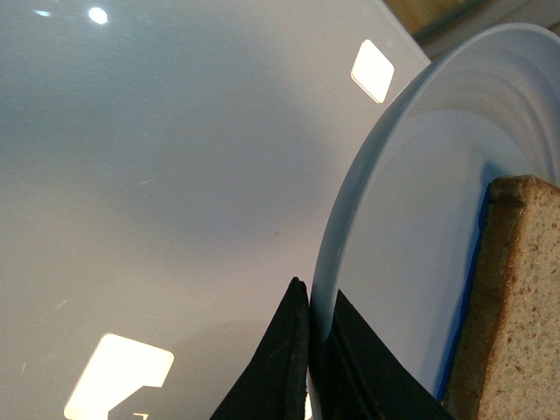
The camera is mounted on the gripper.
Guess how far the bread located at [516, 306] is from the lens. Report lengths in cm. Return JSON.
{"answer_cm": 14.0}
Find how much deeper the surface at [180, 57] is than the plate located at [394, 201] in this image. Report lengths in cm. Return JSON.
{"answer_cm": 19.1}
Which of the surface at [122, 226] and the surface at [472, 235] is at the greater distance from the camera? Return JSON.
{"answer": "surface at [122, 226]"}
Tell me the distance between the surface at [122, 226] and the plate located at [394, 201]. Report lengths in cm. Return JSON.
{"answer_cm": 22.4}
